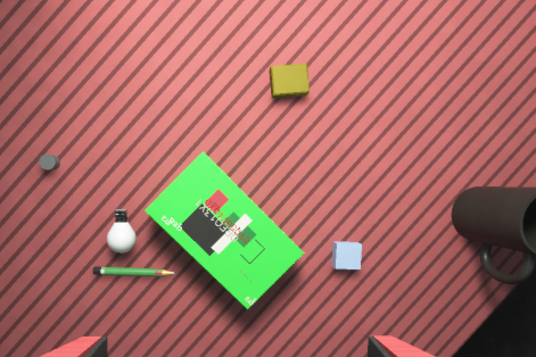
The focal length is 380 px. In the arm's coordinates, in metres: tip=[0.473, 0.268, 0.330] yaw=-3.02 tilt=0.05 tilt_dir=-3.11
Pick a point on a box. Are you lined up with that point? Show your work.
Box: pixel (224, 231)
Spot straight below the gripper: (225, 236)
Error right in the picture ≈ 0.000 m
Error up in the picture ≈ 0.005 m
Picture right, in the arm's axes = (cos(yaw), sin(yaw)) = (cos(-3.02), sin(-3.02)) = (-0.993, -0.121)
Picture up, in the arm's axes = (-sin(yaw), cos(yaw)) = (0.121, -0.993)
Move = error right × picture right + error up × picture up = 0.000 × (-0.993, -0.121) + 0.005 × (0.121, -0.993) = (0.001, -0.005) m
Target = tip + move = (0.473, 0.268) + (0.001, -0.005) = (0.474, 0.263) m
Distance to move = √(0.001² + (-0.005)²) = 0.005 m
Lined up (within 0.02 m)? 0.005 < 0.02, so yes
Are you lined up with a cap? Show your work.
Cap: pixel (49, 162)
Spot straight below the gripper: (225, 236)
Error right in the picture ≈ -0.186 m
Error up in the picture ≈ 0.074 m
Picture right, in the arm's axes = (cos(yaw), sin(yaw)) = (cos(-3.02), sin(-3.02)) = (-0.993, -0.121)
Picture up, in the arm's axes = (-sin(yaw), cos(yaw)) = (0.121, -0.993)
Move = error right × picture right + error up × picture up = -0.186 × (-0.993, -0.121) + 0.074 × (0.121, -0.993) = (0.194, -0.051) m
Target = tip + move = (0.473, 0.268) + (0.194, -0.051) = (0.667, 0.217) m
Distance to move = √(0.194² + (-0.051)²) = 0.201 m
Lined up (within 0.02 m)? 0.201 ≥ 0.02, so no
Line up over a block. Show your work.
Block: pixel (346, 255)
Spot straight below the gripper: (225, 236)
Error right in the picture ≈ 0.138 m
Error up in the picture ≈ -0.027 m
Picture right, in the arm's axes = (cos(yaw), sin(yaw)) = (cos(-3.02), sin(-3.02)) = (-0.993, -0.121)
Picture up, in the arm's axes = (-sin(yaw), cos(yaw)) = (0.121, -0.993)
Move = error right × picture right + error up × picture up = 0.138 × (-0.993, -0.121) + (-0.027) × (0.121, -0.993) = (-0.140, 0.010) m
Target = tip + move = (0.473, 0.268) + (-0.140, 0.010) = (0.333, 0.278) m
Distance to move = √((-0.140)² + 0.010²) = 0.140 m
Already lined up (within 0.02 m)? 0.140 ≥ 0.02, so no
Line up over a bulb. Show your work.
Bulb: pixel (121, 233)
Spot straight below the gripper: (225, 236)
Error right in the picture ≈ -0.109 m
Error up in the picture ≈ -0.001 m
Picture right, in the arm's axes = (cos(yaw), sin(yaw)) = (cos(-3.02), sin(-3.02)) = (-0.993, -0.121)
Picture up, in the arm's axes = (-sin(yaw), cos(yaw)) = (0.121, -0.993)
Move = error right × picture right + error up × picture up = -0.109 × (-0.993, -0.121) + (-0.001) × (0.121, -0.993) = (0.108, 0.014) m
Target = tip + move = (0.473, 0.268) + (0.108, 0.014) = (0.581, 0.282) m
Distance to move = √(0.108² + 0.014²) = 0.109 m
Already lined up (within 0.02 m)? 0.109 ≥ 0.02, so no
